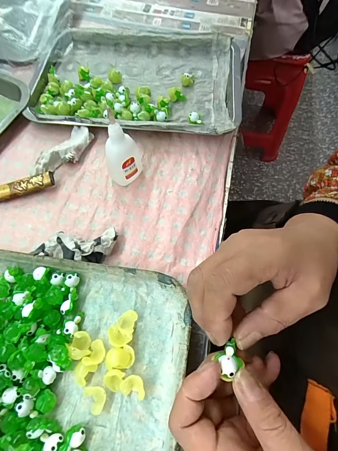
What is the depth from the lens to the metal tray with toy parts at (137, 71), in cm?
40.3
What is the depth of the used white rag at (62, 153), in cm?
35.0
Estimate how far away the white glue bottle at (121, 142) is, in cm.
30.1
